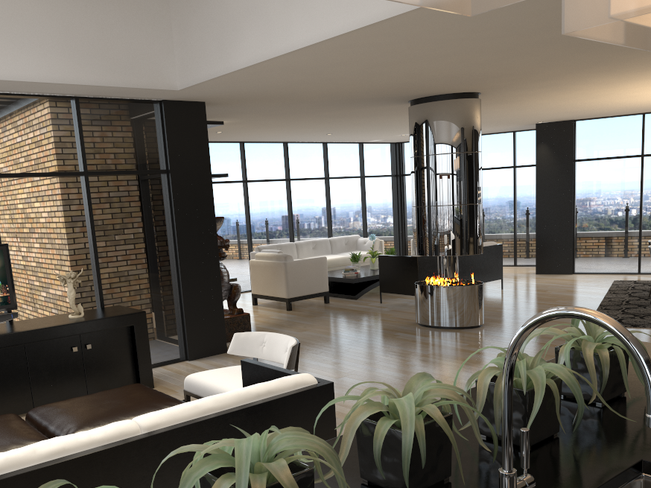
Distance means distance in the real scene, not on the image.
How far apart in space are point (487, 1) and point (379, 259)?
8662 mm

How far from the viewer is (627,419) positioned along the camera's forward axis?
4.91 feet

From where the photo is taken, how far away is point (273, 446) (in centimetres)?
115

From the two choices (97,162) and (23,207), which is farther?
(97,162)

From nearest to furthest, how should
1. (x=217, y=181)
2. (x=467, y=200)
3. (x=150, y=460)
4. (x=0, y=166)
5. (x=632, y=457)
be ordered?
(x=632, y=457) < (x=150, y=460) < (x=0, y=166) < (x=467, y=200) < (x=217, y=181)

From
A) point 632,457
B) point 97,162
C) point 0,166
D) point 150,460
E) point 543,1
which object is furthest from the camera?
point 97,162

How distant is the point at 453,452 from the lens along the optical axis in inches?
59.4

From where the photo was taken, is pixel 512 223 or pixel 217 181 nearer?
pixel 217 181

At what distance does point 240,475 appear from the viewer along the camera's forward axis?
992 millimetres

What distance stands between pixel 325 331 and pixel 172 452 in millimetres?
7152

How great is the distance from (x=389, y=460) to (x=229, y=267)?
1099 cm

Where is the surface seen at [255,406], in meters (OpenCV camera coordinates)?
(-0.32, 0.75, 2.99)

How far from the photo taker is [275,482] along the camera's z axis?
106 centimetres

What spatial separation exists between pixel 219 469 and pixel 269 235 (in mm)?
11582

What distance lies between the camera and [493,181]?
13.9m

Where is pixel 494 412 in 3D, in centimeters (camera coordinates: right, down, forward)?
(37, 37, 141)

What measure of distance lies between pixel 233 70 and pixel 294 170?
7423mm

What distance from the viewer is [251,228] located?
12420 mm

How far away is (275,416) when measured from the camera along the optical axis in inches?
121

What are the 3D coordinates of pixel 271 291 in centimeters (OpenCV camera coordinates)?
(-84, 74, 1021)

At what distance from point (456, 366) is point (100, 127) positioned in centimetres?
415

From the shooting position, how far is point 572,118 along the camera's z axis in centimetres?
1156
